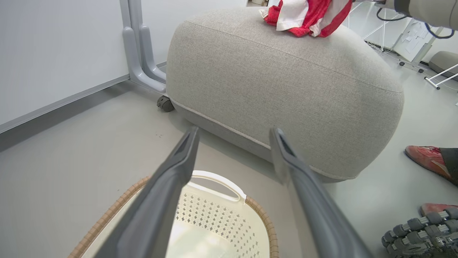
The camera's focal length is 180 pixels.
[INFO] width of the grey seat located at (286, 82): 0.300 m
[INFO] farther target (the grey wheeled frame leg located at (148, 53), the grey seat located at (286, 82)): The grey wheeled frame leg
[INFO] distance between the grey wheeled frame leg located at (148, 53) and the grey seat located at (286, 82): 0.551 m
